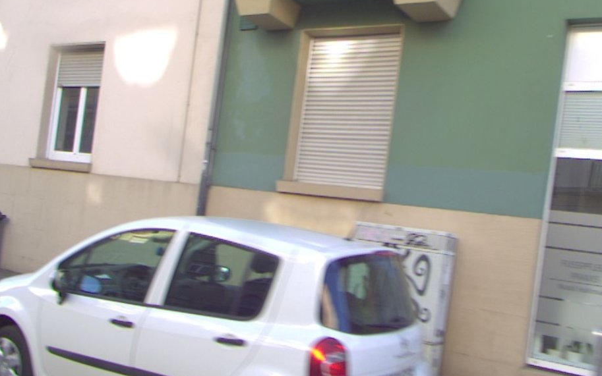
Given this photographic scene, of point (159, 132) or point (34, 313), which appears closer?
point (34, 313)

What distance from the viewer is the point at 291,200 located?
858cm

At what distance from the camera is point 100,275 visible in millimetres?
5260

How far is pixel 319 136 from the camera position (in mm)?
8747

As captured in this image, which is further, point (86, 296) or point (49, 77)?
point (49, 77)

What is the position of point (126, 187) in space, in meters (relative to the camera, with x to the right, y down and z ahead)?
(-2.71, 0.01, 10.35)

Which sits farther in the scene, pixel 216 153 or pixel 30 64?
pixel 30 64

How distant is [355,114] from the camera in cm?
848

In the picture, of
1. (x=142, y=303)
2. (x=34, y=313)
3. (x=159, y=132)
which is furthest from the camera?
(x=159, y=132)

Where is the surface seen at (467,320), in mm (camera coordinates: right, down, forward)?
(1855, 1409, 7050)

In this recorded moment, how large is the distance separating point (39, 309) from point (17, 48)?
8835 millimetres

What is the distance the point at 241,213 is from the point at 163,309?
186 inches

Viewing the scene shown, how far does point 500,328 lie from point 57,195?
25.5 ft

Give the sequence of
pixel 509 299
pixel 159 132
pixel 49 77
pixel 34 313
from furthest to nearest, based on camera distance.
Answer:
pixel 49 77
pixel 159 132
pixel 509 299
pixel 34 313

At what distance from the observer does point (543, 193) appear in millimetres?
6848

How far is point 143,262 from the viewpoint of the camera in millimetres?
4380

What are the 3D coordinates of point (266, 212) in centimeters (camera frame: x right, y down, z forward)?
(-46, 32, 878)

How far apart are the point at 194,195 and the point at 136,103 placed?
1998 mm

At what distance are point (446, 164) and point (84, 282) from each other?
4.30 metres

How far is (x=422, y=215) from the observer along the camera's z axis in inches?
297

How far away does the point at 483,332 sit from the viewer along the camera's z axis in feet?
22.7

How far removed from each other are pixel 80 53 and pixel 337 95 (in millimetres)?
5391

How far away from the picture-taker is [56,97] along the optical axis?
39.2 feet
